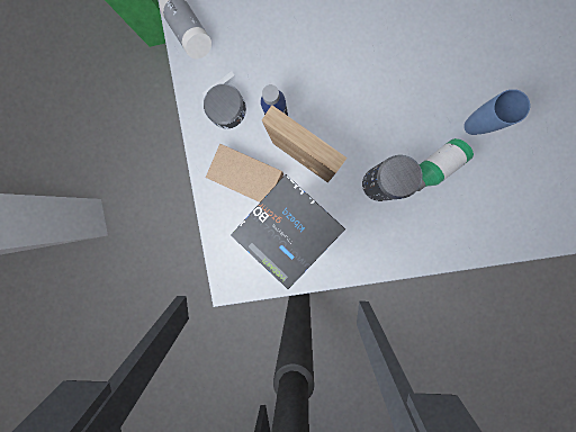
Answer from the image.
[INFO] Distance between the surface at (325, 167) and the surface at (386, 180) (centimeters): 10.6 centimeters
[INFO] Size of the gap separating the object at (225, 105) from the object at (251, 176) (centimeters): 4.2 centimeters
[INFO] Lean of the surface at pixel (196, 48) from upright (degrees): 0°
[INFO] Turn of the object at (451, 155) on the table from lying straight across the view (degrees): 39°
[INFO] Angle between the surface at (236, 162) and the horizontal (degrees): 0°
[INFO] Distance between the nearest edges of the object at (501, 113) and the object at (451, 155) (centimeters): 4.0 centimeters
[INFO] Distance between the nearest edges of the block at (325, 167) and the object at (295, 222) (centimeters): 5.7 centimeters
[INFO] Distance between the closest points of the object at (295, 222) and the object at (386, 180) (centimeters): 10.0 centimeters
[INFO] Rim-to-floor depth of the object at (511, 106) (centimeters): 8.1 centimeters
